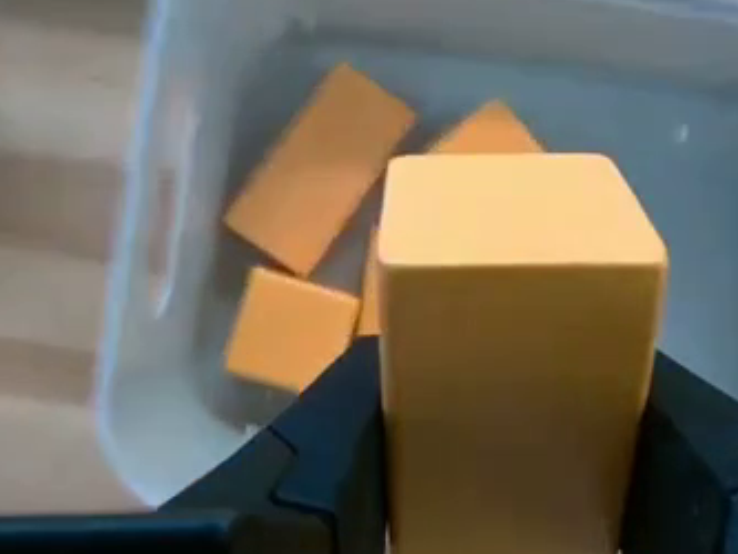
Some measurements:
I'd like to know the distance between the surface at column 373, row 72 and the surface at column 599, row 539. Reply in plain English. Answer: The Euclidean distance from the surface at column 373, row 72 to the surface at column 599, row 539 measures 183mm.
Not the pixel distance, the real one: how far is the surface at column 402, row 304 from the surface at column 479, row 202? Reply in plain English. Answer: In the real scene, the surface at column 402, row 304 and the surface at column 479, row 202 are separated by 17mm, point to point.
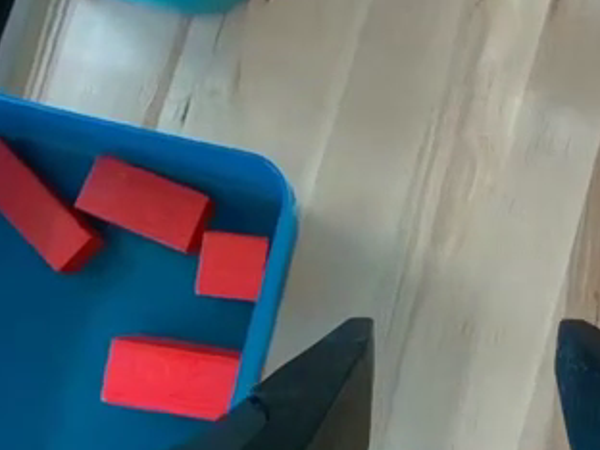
I'd like to know the distance between the surface at column 364, row 383 and the surface at column 427, row 216. Reply in plain English. Answer: The Euclidean distance from the surface at column 364, row 383 to the surface at column 427, row 216 measures 225mm.
Not the pixel distance, the real one: how far is the surface at column 70, row 189 from the surface at column 147, row 237? Reply in plain English. Answer: In the real scene, the surface at column 70, row 189 and the surface at column 147, row 237 are separated by 55mm, point to point.
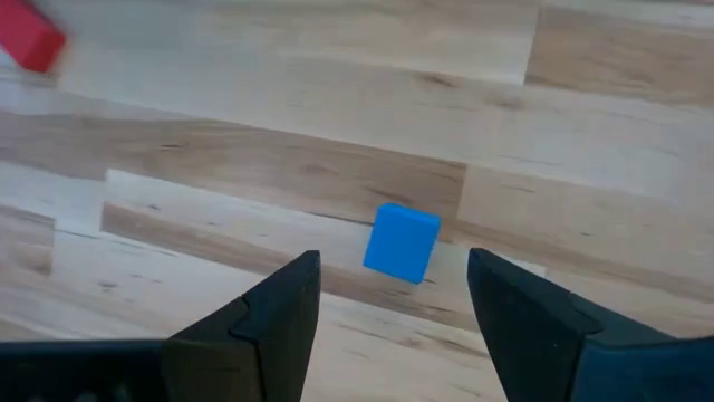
I'd like to know the distance between the surface at column 261, row 19 and the surface at column 244, row 333. Reply in plain English. Answer: The Euclidean distance from the surface at column 261, row 19 to the surface at column 244, row 333 measures 204mm.
Not the pixel distance, the real one: how far is the surface at column 291, row 152 from the surface at column 687, row 333? Reply in plain English. Answer: In the real scene, the surface at column 291, row 152 and the surface at column 687, row 333 are separated by 225mm, point to point.
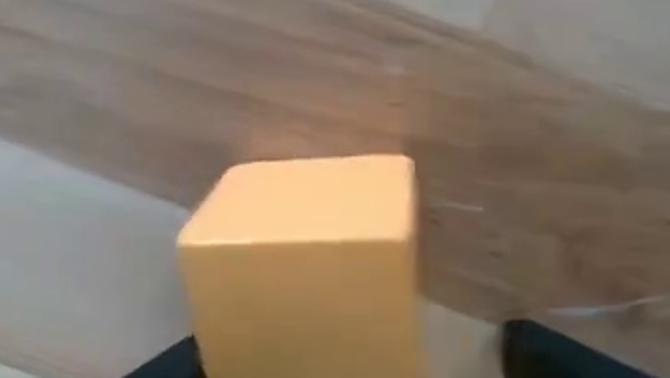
I'd like to know the distance between the surface at column 477, row 107 and the surface at column 456, row 12. Reply in plain English. Answer: The Euclidean distance from the surface at column 477, row 107 to the surface at column 456, row 12 measures 14mm.
Not the pixel distance, the real one: how far is the surface at column 475, row 38 from the surface at column 473, row 321? Reply in plain English. Answer: In the real scene, the surface at column 475, row 38 and the surface at column 473, row 321 are separated by 49mm, point to point.
